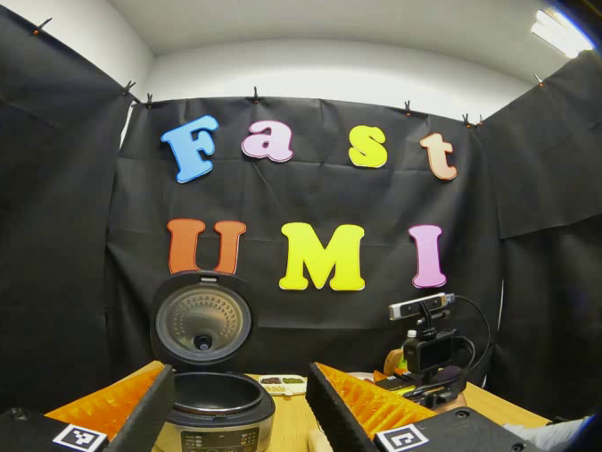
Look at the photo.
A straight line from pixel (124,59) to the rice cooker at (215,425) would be 2365 mm long.
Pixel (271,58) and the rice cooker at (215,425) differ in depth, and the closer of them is the rice cooker at (215,425).
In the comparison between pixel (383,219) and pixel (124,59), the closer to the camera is pixel (383,219).
